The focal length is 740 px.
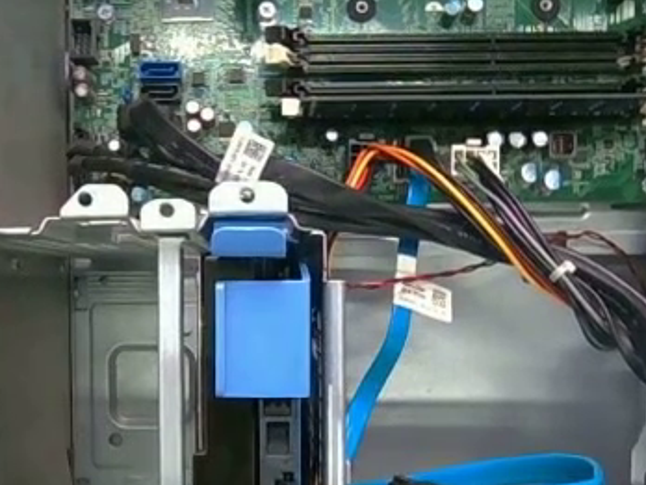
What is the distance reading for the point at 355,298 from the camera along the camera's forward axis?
0.32 meters

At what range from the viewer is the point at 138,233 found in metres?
0.17

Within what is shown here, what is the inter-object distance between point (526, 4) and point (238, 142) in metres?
0.15

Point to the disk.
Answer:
(277, 465)

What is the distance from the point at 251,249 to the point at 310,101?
14.4 cm

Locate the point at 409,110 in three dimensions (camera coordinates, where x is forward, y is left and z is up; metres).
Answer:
(0.301, -0.033, 0.052)

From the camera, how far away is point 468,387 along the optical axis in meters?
0.33

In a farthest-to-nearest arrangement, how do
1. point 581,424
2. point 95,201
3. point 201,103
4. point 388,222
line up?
point 581,424
point 201,103
point 388,222
point 95,201

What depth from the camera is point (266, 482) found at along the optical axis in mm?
166

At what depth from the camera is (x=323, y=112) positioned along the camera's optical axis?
29.8cm

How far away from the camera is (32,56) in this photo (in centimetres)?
24.9

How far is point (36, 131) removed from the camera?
24.6 centimetres

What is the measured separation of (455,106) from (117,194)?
0.568 ft

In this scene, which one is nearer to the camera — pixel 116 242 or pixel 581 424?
pixel 116 242

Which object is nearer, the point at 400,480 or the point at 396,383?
the point at 400,480

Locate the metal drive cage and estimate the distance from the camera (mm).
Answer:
[125, 220], 163 mm

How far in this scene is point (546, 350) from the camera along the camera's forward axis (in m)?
0.33

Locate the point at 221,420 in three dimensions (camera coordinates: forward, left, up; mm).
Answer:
(166, 23, -41)

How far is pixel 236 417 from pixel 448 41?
0.20m
